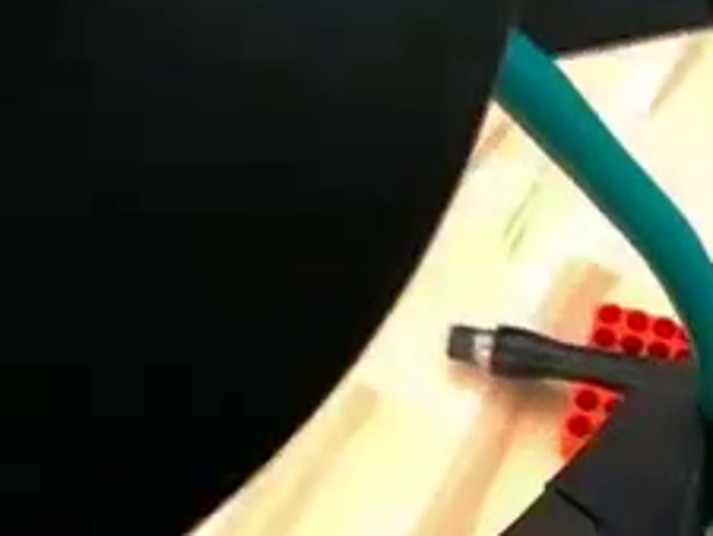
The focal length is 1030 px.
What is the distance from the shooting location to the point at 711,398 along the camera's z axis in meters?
0.09

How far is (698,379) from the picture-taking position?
3.40 inches

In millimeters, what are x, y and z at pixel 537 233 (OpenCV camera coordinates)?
(58, -11, 325)

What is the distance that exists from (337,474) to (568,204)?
11.5 cm

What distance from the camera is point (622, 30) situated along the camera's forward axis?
0.07 meters

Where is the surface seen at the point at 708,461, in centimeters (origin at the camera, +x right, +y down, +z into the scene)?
(2.9, 1.6, 8.1)

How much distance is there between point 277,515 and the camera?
0.917 ft

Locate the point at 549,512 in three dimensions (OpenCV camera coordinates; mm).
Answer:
(13, 17, 70)

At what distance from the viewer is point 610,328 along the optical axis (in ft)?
0.93

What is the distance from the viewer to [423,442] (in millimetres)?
287

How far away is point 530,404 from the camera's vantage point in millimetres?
291

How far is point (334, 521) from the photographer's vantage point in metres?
0.28

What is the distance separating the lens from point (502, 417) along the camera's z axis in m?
0.29
